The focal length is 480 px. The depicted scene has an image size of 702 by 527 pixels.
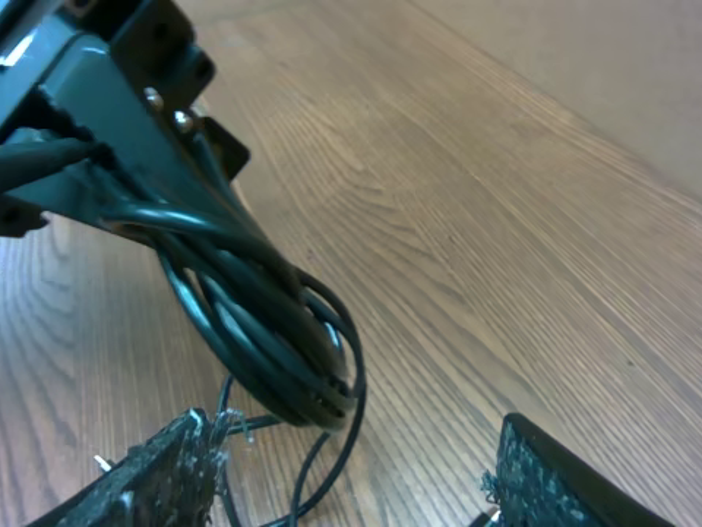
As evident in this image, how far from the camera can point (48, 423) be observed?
0.32 metres

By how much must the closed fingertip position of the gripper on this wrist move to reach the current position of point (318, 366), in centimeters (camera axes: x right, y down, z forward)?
(-1.1, -0.7, 3.0)

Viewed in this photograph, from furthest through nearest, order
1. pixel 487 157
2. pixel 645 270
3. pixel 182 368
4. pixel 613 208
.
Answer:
1. pixel 487 157
2. pixel 613 208
3. pixel 645 270
4. pixel 182 368

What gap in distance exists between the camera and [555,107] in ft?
1.77

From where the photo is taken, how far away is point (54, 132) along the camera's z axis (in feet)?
0.45

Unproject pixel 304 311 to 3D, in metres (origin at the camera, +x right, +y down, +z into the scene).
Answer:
(-0.012, 0.012, 0.121)

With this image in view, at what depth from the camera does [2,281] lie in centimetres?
40.7

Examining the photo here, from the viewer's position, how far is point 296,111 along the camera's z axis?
56.3cm

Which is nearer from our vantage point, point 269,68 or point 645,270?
point 645,270

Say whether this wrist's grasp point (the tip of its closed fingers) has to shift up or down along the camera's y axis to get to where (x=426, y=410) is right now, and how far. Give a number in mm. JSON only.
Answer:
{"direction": "down", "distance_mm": 61}

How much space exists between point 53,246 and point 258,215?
185mm

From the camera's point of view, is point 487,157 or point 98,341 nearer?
point 98,341

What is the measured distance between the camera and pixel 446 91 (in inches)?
22.65

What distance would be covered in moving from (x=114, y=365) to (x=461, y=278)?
26.7 centimetres

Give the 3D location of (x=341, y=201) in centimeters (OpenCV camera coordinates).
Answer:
(-0.8, -5.9, 44.8)

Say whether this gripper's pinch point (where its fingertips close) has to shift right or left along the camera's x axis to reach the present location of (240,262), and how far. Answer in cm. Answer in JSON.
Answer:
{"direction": "left", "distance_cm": 2.8}

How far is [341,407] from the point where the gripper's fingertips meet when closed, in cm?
4.0

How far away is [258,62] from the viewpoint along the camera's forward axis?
2.164ft

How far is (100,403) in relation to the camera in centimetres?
32.4

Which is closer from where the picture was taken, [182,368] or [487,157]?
[182,368]

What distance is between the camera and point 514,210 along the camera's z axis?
426mm

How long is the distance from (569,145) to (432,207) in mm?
177

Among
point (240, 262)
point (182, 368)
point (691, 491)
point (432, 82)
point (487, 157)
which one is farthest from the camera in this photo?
point (432, 82)

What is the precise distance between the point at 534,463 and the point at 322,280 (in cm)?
31.5

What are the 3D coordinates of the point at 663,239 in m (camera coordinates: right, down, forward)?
(0.265, -0.020, 0.391)

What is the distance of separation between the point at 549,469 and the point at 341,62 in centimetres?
65.4

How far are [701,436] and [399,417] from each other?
184mm
